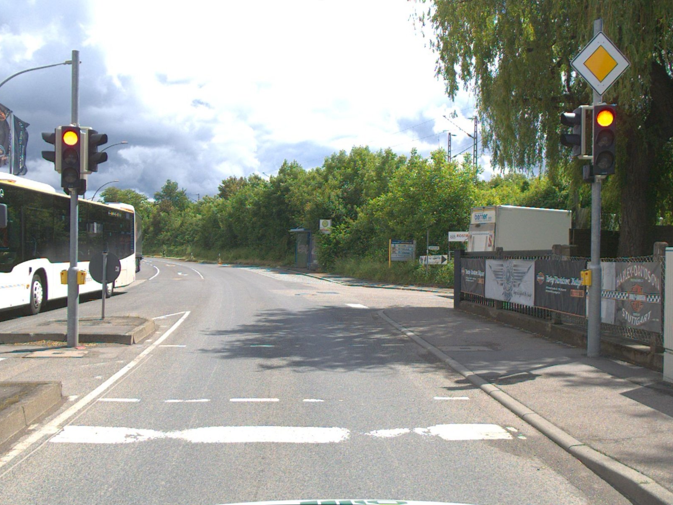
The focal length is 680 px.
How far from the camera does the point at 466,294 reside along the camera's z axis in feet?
56.2

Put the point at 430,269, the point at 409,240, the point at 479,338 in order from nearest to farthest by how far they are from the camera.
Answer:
the point at 479,338
the point at 430,269
the point at 409,240

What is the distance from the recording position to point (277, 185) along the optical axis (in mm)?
61576

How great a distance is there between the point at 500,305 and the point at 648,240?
28.6 ft

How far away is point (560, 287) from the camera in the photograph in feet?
36.7

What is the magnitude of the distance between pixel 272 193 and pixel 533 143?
147 ft

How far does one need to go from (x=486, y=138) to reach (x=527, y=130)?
1.20 m

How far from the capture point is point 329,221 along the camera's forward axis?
45917 millimetres

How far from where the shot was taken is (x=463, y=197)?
34.9 metres

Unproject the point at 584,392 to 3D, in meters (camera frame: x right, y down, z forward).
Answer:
(2.53, 1.36, 7.01)

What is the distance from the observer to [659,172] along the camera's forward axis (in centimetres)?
2054

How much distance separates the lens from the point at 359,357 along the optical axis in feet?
31.4

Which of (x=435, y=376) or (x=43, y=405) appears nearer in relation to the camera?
(x=43, y=405)

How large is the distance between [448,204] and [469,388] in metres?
32.0

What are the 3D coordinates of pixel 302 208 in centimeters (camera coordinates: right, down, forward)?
(-282, -346, 5543)

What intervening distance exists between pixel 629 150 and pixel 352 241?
25.1m

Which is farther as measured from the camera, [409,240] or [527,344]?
[409,240]

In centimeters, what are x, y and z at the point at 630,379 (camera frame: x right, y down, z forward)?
(318, 131, 745)

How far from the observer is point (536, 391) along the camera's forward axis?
23.5ft

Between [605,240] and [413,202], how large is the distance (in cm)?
1550

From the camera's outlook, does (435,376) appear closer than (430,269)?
Yes

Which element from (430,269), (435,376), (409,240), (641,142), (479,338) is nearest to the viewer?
(435,376)

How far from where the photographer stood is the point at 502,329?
12341mm
